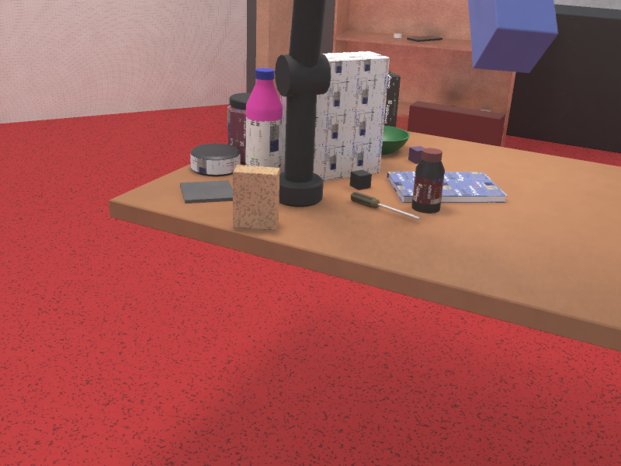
Next: the spot at column 414, row 432 or the screwdriver at pixel column 375, row 203, which is closer to the camera? the screwdriver at pixel column 375, row 203
Compute the depth of the spot at column 428, row 118 in camera coordinates. No need to be exact. 2835 millimetres
What's the camera depth reading for the box at pixel column 255, row 197? No need to be exact. 982 millimetres
Looking at this photo, what's the depth of the spot at column 352, row 167? No need to be exact. 1216 millimetres
